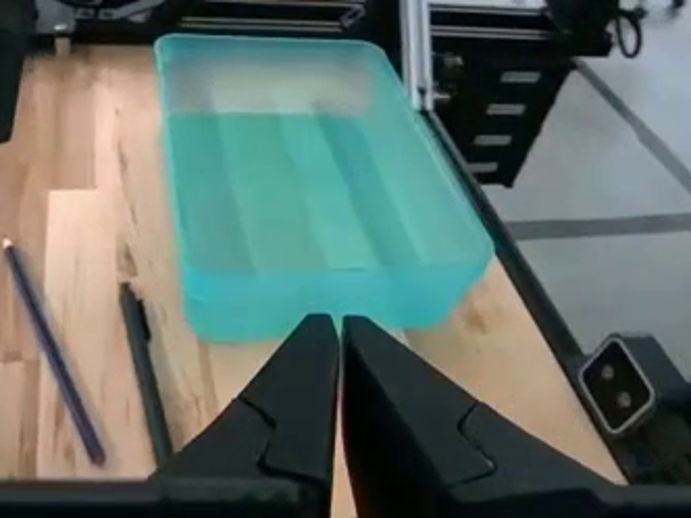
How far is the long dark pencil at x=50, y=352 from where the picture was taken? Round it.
15in
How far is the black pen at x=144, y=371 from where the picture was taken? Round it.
15in
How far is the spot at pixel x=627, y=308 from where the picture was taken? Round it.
71in
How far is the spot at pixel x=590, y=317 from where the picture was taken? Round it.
69in
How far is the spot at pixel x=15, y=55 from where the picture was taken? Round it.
8in
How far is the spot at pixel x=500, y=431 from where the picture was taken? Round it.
3in
